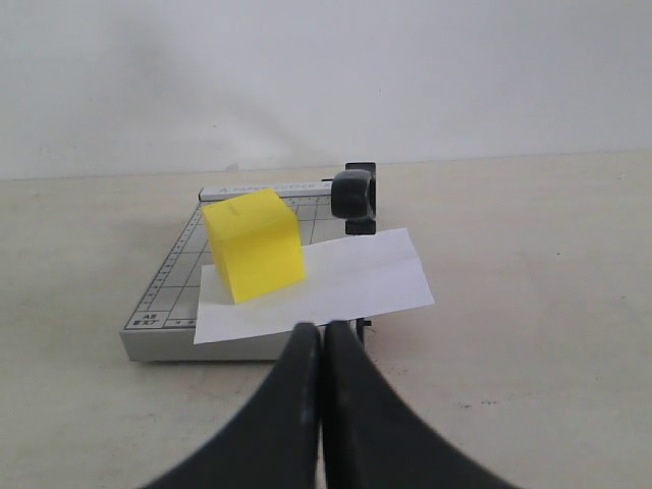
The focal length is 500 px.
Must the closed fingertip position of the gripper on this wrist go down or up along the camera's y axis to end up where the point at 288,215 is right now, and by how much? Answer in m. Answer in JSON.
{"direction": "up", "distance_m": 0.038}

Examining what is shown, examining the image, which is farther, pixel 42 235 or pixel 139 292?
pixel 42 235

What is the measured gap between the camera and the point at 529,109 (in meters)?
0.622

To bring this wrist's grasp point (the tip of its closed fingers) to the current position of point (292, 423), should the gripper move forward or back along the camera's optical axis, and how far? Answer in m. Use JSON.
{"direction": "back", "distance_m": 0.045}

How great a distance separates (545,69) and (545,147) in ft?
0.329

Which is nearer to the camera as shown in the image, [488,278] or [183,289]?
[183,289]

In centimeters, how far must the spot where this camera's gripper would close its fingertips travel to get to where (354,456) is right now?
5.4

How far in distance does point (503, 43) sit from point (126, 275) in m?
0.488

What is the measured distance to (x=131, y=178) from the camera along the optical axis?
724 mm

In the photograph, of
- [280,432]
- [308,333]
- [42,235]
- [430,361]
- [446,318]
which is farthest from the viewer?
[42,235]

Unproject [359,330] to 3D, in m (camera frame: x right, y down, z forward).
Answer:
(0.025, 0.078, 0.363)

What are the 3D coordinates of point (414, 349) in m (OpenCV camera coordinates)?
(0.068, 0.097, 0.385)

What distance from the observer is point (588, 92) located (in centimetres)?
60.3

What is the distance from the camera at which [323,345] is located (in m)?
0.103

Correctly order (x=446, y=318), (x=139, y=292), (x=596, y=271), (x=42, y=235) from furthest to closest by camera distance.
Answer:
(x=42, y=235) > (x=139, y=292) > (x=596, y=271) > (x=446, y=318)

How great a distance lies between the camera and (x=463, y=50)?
1.940ft

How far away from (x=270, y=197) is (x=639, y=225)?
36.2 centimetres

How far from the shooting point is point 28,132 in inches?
27.99

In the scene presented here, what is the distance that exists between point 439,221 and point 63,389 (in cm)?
38.0

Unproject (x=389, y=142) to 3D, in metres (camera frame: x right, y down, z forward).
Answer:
(0.086, -0.107, 0.663)

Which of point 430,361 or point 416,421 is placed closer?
point 416,421

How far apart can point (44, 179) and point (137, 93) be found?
0.722 feet

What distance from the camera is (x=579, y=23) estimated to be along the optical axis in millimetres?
564

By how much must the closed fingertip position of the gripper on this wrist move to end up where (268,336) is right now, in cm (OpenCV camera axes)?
(-4.1, 5.1, 24.8)

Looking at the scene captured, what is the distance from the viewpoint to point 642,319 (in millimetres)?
389

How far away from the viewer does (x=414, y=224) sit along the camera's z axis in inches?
21.23

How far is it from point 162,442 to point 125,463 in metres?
0.024
